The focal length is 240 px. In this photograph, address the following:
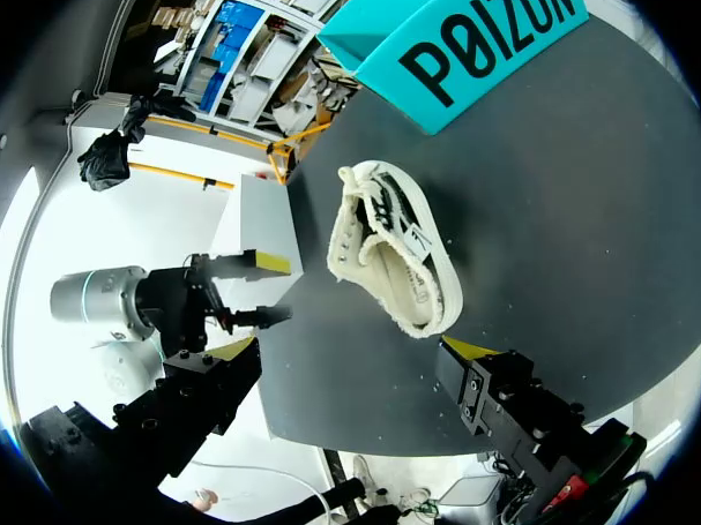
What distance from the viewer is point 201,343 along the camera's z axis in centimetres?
22.5

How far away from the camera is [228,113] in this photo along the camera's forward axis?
1.82 metres

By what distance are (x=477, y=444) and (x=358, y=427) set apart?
0.21 m

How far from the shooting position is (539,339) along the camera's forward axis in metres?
0.18

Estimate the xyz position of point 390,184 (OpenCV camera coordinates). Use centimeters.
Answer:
(4.6, -8.9, 26.5)

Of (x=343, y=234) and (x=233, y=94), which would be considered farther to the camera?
(x=233, y=94)

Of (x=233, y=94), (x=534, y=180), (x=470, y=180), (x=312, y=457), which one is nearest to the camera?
(x=534, y=180)

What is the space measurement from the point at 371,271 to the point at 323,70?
164.0 centimetres

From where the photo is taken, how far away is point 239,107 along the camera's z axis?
1.67 m

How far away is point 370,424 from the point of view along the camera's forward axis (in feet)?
1.07

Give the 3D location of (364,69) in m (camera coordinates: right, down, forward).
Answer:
(0.015, -0.200, 0.195)

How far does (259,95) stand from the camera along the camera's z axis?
164.5cm

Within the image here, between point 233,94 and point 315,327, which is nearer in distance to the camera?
point 315,327

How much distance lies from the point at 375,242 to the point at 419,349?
0.485ft

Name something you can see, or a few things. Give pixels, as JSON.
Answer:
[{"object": "shoe", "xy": [394, 254]}, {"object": "teal shoebox", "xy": [477, 35]}]

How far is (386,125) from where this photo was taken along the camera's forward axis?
1.237 feet

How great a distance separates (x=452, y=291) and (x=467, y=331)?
0.191 feet

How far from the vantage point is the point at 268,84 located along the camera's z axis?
1657 mm
